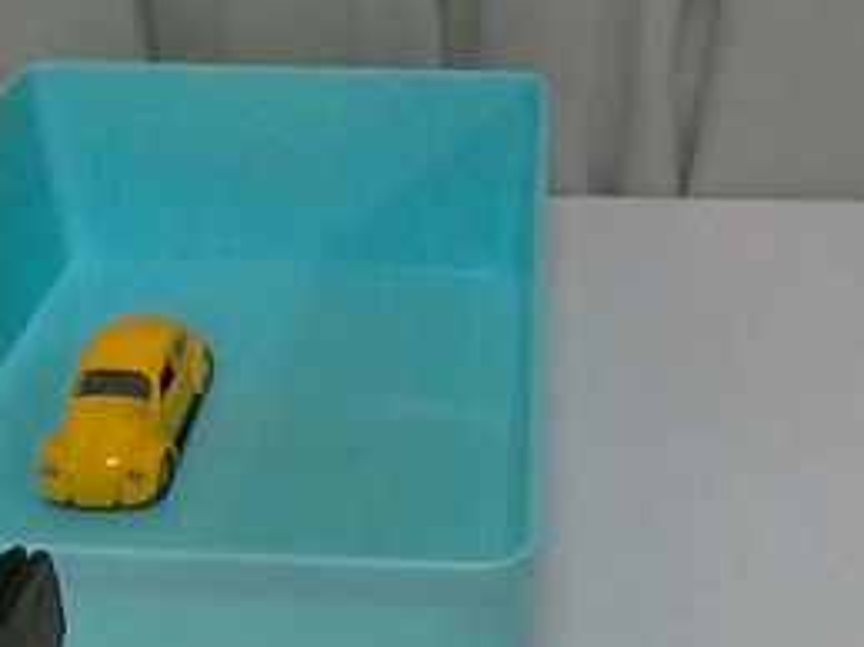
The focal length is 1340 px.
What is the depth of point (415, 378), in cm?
55.8
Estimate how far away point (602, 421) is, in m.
0.546
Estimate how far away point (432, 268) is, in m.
0.623
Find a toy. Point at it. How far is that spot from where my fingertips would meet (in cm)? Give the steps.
Where the fingertips would meet: at (569, 560), depth ~ 10.2 cm
Toy: at (145, 368), depth ~ 48.7 cm
Forward = object depth - fingertip depth = 48.7 - 10.2 = 38.5 cm
Right of the fingertips ~ -12.1 cm
Down from the fingertips ~ 1.1 cm
Distance = sqrt(forward**2 + right**2 + down**2) = sqrt(38.5**2 + (-12.1)**2 + 1.1**2) = 40.4 cm
